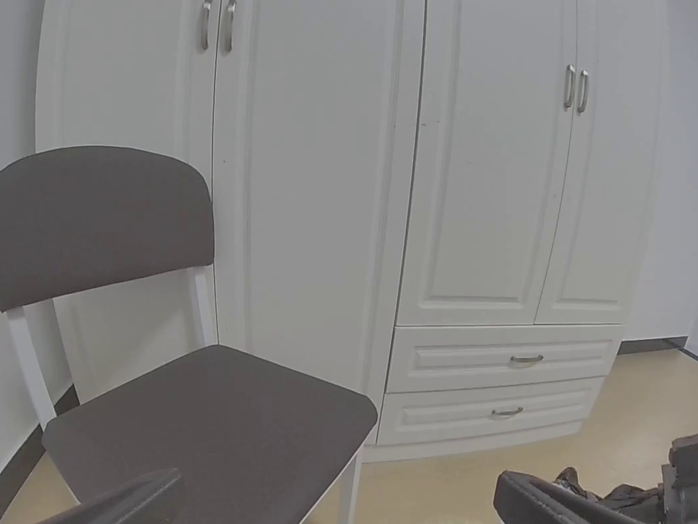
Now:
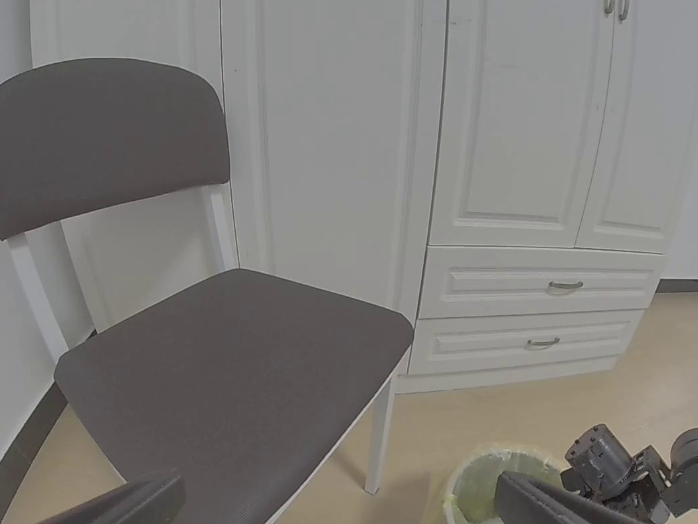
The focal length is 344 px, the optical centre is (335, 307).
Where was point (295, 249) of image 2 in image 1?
[271, 327]
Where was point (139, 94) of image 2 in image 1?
[136, 183]
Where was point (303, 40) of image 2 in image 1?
[286, 137]
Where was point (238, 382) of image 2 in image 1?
[217, 459]
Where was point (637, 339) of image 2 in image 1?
[603, 402]
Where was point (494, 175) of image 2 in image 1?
[457, 261]
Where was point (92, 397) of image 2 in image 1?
[81, 465]
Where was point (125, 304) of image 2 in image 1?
[107, 369]
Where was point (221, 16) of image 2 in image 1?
[214, 110]
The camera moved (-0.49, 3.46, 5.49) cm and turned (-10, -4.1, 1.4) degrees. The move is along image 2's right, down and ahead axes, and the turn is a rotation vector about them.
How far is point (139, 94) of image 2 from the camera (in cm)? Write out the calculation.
Same point in image 1: (136, 183)
Lens distortion: too large to triangulate
Depth ≈ 40.1 cm
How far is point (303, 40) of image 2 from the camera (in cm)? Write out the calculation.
Same point in image 1: (286, 137)
Lens distortion: too large to triangulate
Depth ≈ 50.2 cm
